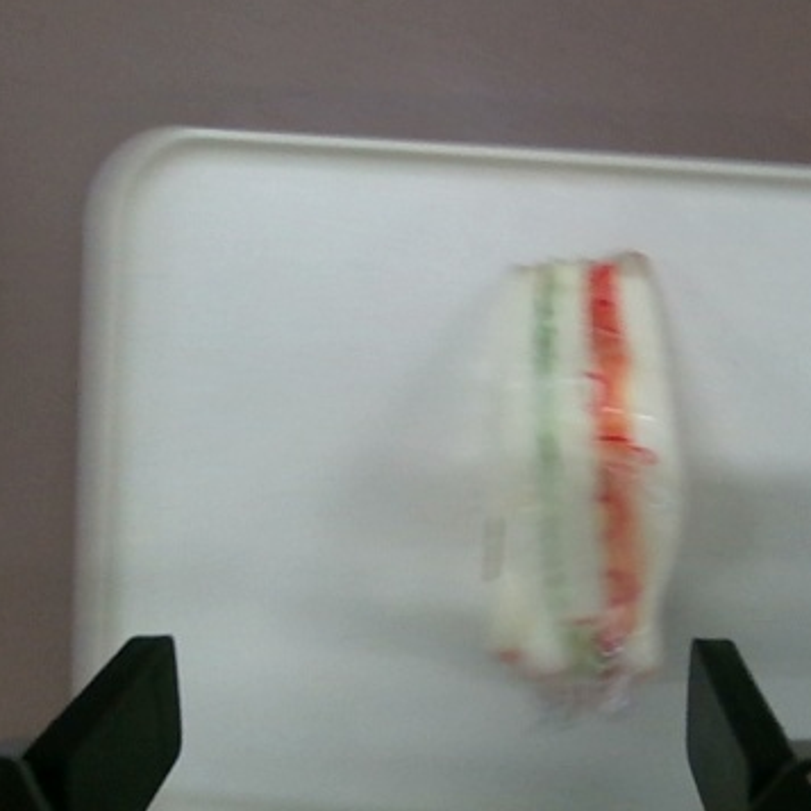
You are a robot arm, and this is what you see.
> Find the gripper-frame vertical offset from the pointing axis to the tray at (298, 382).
2.2 centimetres up
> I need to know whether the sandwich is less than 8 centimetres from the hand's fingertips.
no
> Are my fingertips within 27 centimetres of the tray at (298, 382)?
yes
